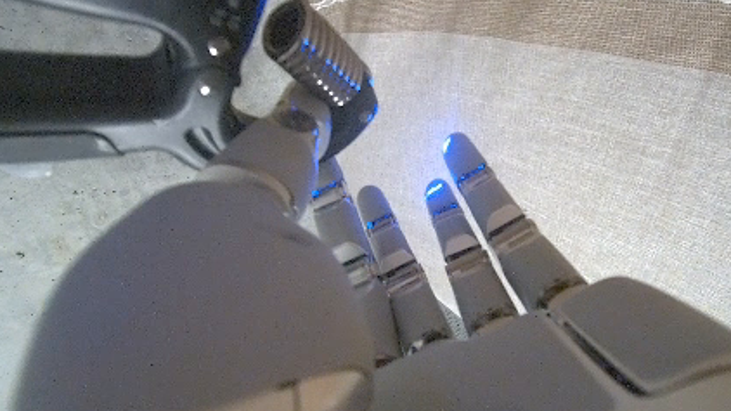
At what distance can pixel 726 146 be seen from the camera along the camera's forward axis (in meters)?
0.294

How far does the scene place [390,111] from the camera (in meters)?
0.676

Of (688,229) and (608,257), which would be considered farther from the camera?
(608,257)

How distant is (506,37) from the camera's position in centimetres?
44.2

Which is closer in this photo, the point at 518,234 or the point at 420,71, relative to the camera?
the point at 518,234

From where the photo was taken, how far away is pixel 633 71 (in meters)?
0.339

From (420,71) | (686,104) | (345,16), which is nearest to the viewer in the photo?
(686,104)

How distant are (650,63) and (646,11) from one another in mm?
39

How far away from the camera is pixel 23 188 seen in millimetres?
821

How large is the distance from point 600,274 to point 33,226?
3.295ft

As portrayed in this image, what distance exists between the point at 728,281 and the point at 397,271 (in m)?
0.393

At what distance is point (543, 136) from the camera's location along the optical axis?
442mm

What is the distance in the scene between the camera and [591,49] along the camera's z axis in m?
0.364

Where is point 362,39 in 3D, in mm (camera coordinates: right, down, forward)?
(1, -243, 659)

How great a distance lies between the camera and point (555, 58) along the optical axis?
399mm

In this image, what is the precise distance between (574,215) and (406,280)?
0.399 meters

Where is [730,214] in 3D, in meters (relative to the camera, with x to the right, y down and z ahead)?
(0.328, 0.006, 0.305)

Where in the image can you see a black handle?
[52, 89]
